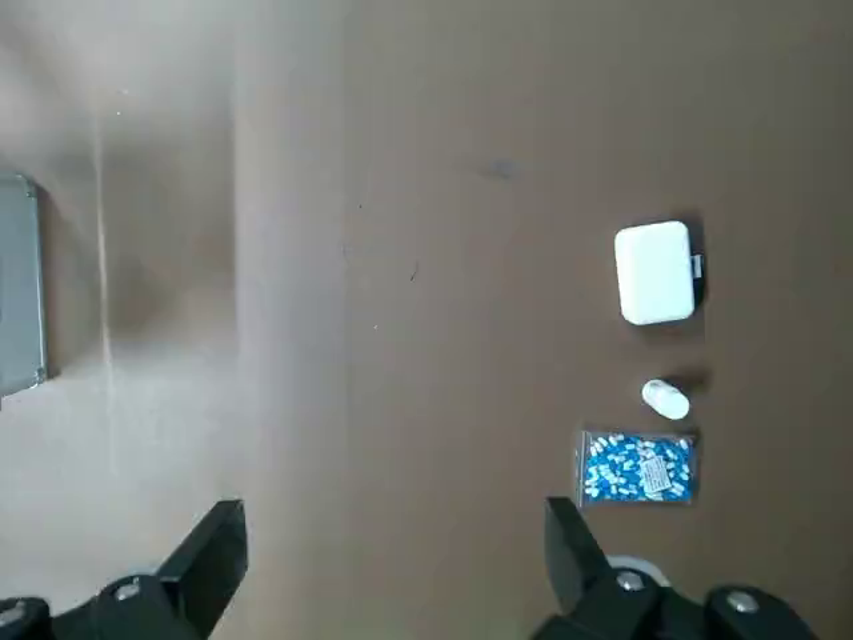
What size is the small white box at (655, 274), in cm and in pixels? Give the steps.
Real span ≈ 10.7 cm
Endpoints: (650, 224), (660, 321)
Span in the image = √((660 - 650)² + (321 - 224)²) = 98 px
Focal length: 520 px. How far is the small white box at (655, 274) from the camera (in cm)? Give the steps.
Depth = focal length · real span / span in the image = 520 · 10.7 / 98 = 56.8 cm
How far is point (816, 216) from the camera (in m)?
0.581
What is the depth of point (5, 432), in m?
0.650
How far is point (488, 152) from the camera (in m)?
0.584
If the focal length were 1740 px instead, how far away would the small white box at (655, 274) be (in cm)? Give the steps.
Depth = focal length · real span / span in the image = 1740 · 10.7 / 98 = 190.0 cm
